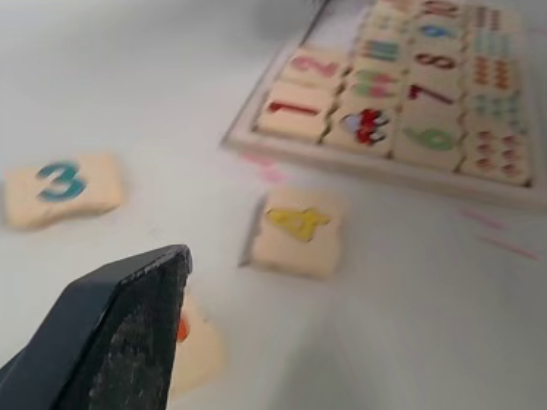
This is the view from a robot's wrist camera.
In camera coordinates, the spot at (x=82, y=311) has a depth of 3in.
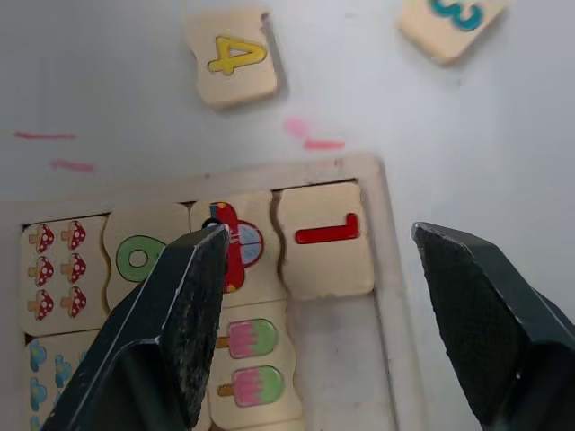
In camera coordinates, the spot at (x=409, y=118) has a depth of 5in.
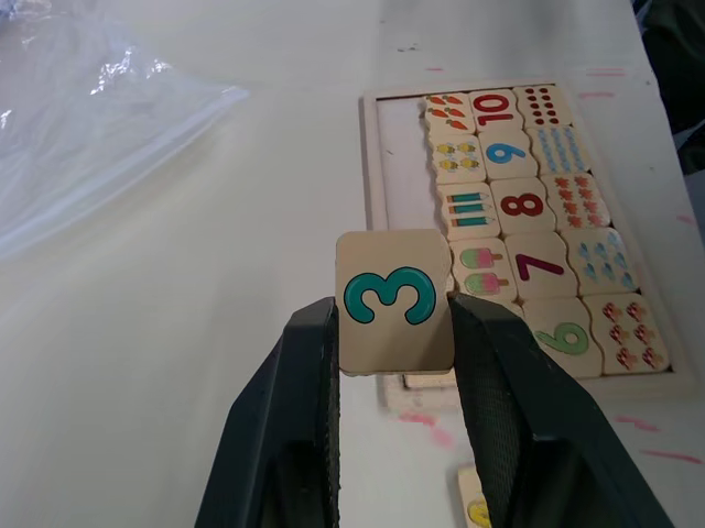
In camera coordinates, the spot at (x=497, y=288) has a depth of 8in.
